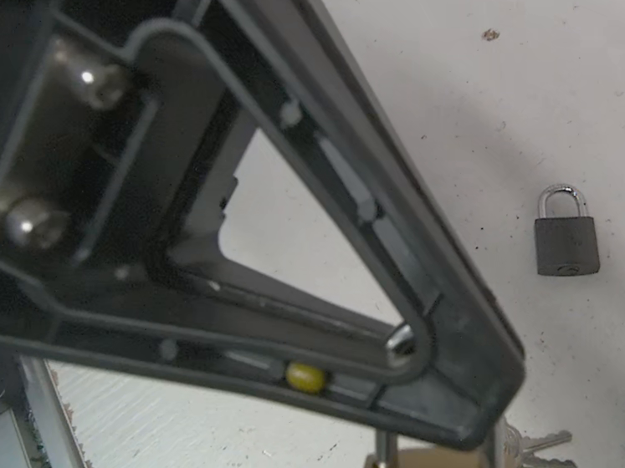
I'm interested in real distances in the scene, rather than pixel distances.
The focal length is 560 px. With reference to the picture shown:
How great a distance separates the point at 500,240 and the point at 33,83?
0.263 meters

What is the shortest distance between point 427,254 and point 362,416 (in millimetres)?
26

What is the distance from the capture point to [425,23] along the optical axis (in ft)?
1.265

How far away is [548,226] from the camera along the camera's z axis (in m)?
0.281

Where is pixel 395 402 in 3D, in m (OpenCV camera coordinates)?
(0.013, 0.024, 0.082)

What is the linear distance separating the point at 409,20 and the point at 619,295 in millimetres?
230

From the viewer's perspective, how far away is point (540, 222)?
284 mm

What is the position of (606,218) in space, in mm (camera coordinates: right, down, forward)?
(162, -8, 283)

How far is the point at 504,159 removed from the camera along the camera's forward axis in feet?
1.040

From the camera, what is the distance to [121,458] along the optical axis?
0.293 metres

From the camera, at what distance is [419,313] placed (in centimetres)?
7.6

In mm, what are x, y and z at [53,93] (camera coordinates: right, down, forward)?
(-28, -15, 70)

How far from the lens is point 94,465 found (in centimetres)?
29.5

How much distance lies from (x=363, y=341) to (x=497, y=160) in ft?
0.848

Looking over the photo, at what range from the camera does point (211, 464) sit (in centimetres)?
28.0

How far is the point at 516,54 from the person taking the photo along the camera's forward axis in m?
0.353
